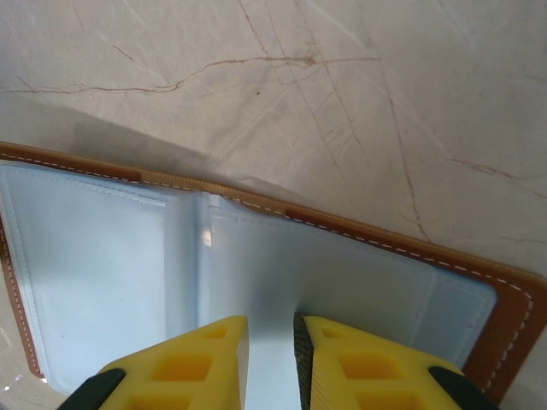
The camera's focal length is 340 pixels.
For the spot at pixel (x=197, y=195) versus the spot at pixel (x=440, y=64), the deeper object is the spot at pixel (x=197, y=195).
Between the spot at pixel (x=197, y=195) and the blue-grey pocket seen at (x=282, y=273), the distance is 3.1 cm.
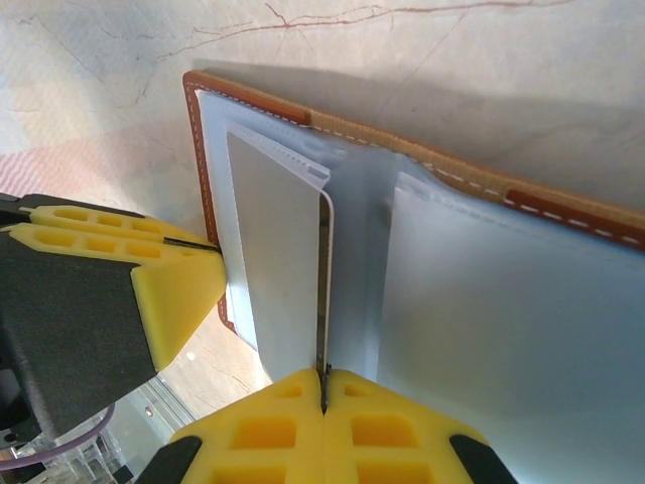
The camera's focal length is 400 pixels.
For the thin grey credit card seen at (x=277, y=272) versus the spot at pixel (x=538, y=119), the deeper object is the thin grey credit card seen at (x=277, y=272).
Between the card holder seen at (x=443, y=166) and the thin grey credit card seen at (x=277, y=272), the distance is 5.3 cm.
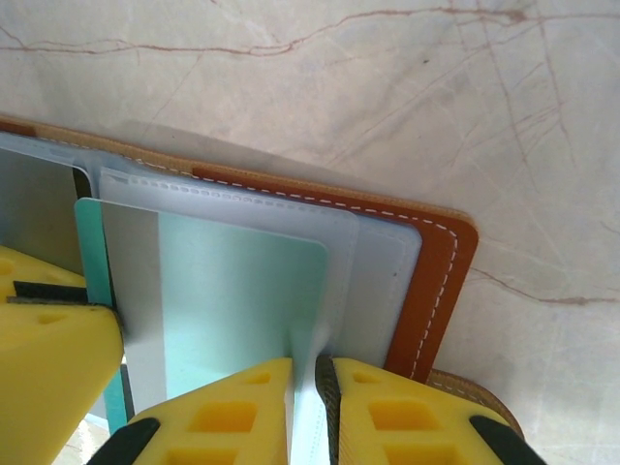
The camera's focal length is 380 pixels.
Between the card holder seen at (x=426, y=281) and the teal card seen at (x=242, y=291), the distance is 3.9 cm.
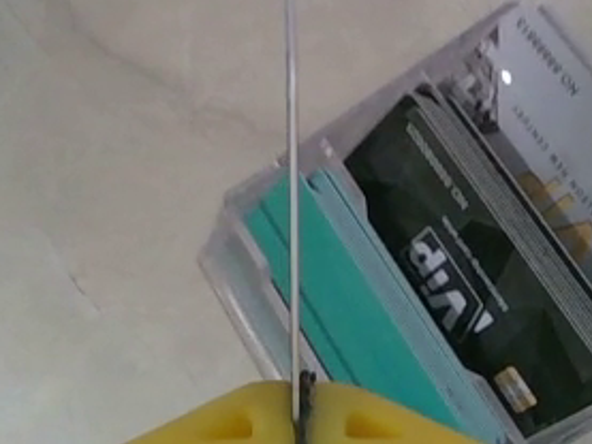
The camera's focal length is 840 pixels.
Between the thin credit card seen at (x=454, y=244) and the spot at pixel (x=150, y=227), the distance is 11.1 cm.
